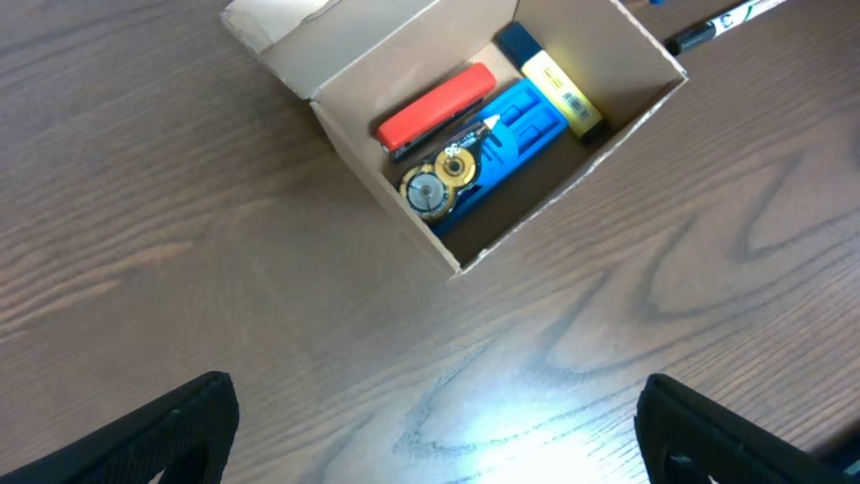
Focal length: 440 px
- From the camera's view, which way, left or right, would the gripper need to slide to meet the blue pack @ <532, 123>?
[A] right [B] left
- A
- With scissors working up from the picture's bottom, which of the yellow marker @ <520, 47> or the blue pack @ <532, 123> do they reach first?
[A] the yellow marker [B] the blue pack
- B
